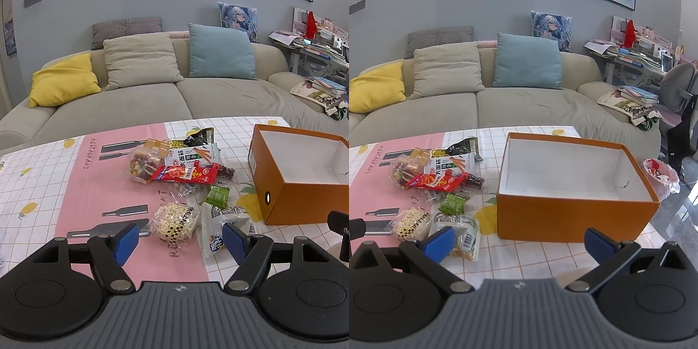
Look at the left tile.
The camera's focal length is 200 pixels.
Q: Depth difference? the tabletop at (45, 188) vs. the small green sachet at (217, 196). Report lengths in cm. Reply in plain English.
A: Measured from the camera, the tabletop at (45, 188) sits behind the small green sachet at (217, 196) by 8.4 cm.
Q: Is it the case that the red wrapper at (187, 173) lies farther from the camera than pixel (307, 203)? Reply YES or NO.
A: YES
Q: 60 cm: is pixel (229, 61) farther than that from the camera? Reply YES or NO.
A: YES
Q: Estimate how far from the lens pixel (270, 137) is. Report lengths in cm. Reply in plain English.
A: From the look of it, pixel (270, 137) is 46.1 cm from the camera.
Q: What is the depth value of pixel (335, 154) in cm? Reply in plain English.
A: The image puts pixel (335, 154) at a depth of 45.8 cm.
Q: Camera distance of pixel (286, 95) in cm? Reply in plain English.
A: In this image, the depth of pixel (286, 95) is roughly 95.8 cm.
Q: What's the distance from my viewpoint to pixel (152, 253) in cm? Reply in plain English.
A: The z-distance from the camera to pixel (152, 253) is 33.3 cm.
